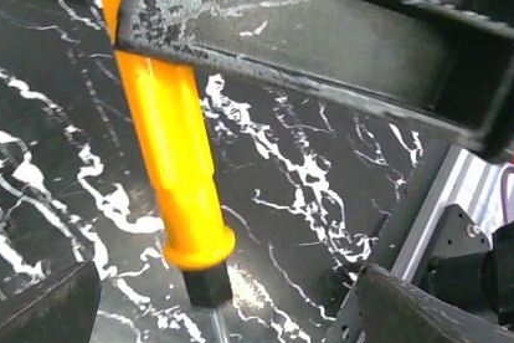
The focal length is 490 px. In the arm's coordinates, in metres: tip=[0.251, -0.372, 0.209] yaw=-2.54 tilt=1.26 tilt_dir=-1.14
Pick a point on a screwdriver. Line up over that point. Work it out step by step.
Screwdriver: at (162, 93)
Going straight down, the gripper lands at: (80, 334)
Error right in the image: about -0.040 m (measured parallel to the ground, though from here the point appears right of the landing spot)
Error up in the image: about 0.027 m
Image right, in the arm's axes = (cos(yaw), sin(yaw)) = (cos(-2.54), sin(-2.54)) = (-0.824, -0.566)
Image up, in the arm's axes = (-sin(yaw), cos(yaw)) = (0.566, -0.824)
Move = error right * image right + error up * image up = -0.040 * (-0.824, -0.566) + 0.027 * (0.566, -0.824) = (0.048, 0.000) m
New position = tip + move = (0.251, -0.372) + (0.048, 0.000) = (0.299, -0.372) m
Length of the move = sqrt(0.048^2 + 0.000^2) = 0.048 m
Lined up already (within 0.02 m)? 0.048 >= 0.02, so no
